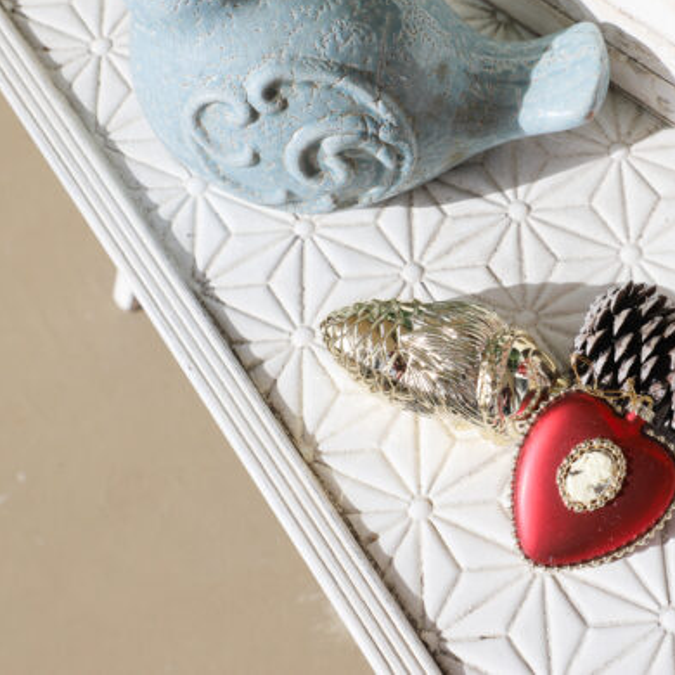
how far the red heart ornament at pixel <592, 520> from the brown pine cone ornament at pixel <668, 371>
(in millimeters) roughly 65 millimeters
Please work out how wide the red heart ornament at pixel <592, 520> is. (in millimeters) Probably around 69 millimeters.
What's the range from the camera to the red heart ornament at pixel <592, 520> in millimeters? 736 millimeters from the camera.
